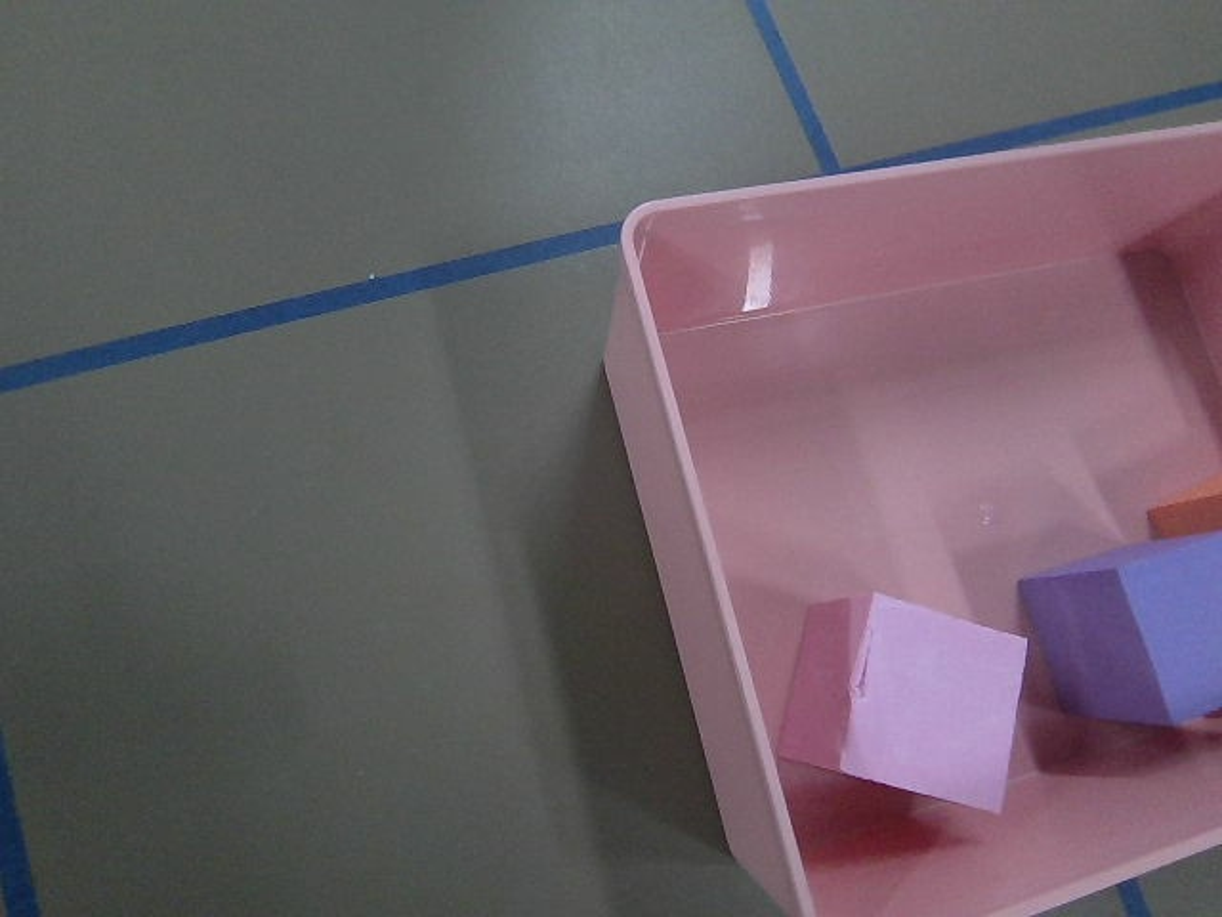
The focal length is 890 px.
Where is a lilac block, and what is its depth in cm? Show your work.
Location: (905, 688)
Edges: (796, 667), (1014, 723)
Apparent span = sqrt((1014 - 796)**2 + (723 - 667)**2) = 225 px
Actual span ~ 8.2 cm
Depth = focal length * actual span / apparent span = 890 * 8.2 / 225 = 32.4 cm
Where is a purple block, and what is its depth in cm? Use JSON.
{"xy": [1127, 619], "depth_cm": 34.1}
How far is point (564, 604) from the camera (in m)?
0.360
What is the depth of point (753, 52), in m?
0.437
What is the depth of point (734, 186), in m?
0.418
